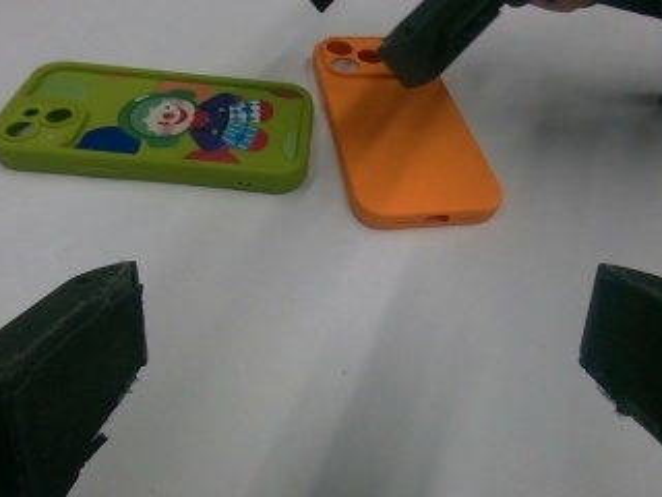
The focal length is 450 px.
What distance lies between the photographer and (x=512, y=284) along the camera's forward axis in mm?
197

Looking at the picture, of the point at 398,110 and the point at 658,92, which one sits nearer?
the point at 398,110

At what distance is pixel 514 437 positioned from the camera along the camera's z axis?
0.512 feet

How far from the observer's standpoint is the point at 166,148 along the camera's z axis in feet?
0.691

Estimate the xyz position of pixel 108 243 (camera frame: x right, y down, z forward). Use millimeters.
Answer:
(-94, -2, 186)

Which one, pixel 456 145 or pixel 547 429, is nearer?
pixel 547 429

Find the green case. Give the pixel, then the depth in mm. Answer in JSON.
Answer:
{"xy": [156, 125], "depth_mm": 219}

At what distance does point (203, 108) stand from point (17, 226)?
0.337ft

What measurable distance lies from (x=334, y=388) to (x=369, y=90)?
0.565 feet

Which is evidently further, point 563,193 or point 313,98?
point 313,98

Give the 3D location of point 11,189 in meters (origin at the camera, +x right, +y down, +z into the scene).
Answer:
(-0.145, -0.027, 0.198)

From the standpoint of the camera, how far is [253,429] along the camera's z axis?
148 mm

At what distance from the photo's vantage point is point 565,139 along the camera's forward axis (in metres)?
0.268

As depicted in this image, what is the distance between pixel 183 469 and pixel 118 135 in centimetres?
15.4

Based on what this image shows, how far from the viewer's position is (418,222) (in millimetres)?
208

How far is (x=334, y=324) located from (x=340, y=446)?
4.5 centimetres

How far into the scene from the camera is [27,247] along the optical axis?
180mm

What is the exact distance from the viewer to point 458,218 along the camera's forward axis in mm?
210
